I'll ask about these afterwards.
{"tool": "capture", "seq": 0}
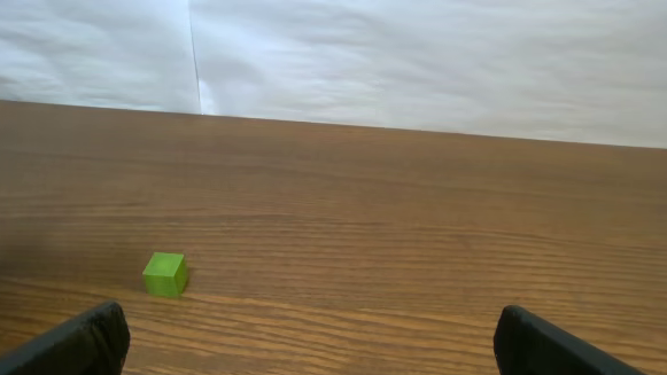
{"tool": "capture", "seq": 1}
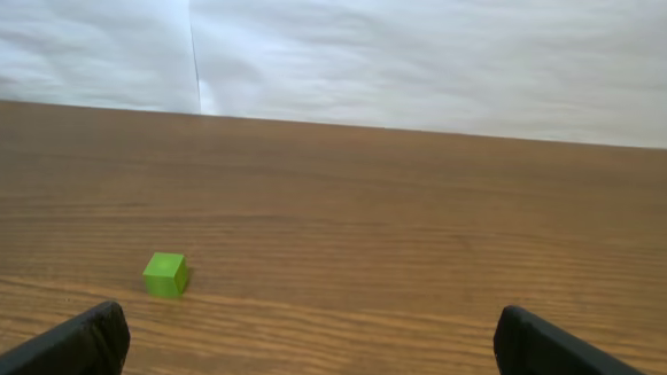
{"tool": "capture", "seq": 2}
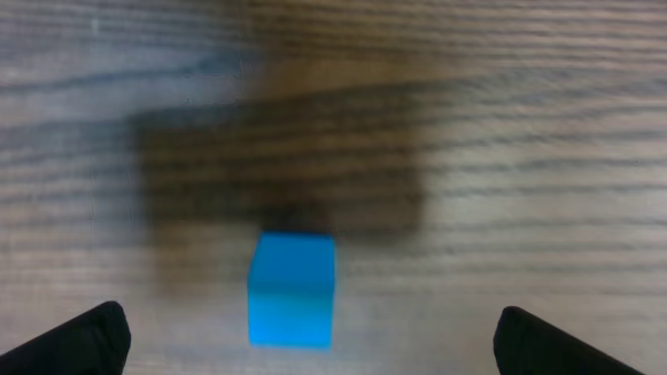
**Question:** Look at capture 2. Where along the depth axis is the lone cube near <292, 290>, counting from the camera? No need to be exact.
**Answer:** ~11 cm

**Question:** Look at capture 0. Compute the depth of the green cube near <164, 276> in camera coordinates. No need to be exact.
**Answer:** ~31 cm

